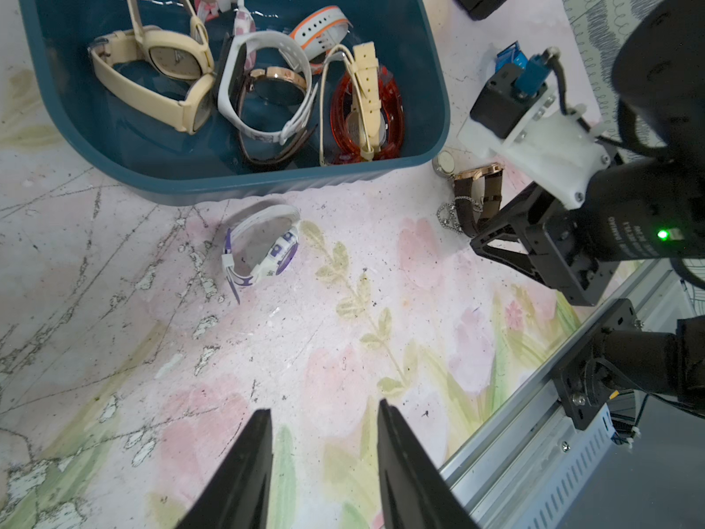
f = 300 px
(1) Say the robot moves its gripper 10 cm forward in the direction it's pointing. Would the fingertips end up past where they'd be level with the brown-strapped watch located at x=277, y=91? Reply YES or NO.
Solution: NO.
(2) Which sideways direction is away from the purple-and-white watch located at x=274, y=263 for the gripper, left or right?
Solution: Right.
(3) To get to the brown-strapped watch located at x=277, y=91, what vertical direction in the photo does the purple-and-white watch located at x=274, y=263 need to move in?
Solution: Up.
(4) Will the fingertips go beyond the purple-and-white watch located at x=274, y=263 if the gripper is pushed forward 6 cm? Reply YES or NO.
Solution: NO.
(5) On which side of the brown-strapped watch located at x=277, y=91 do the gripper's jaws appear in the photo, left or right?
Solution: Right.
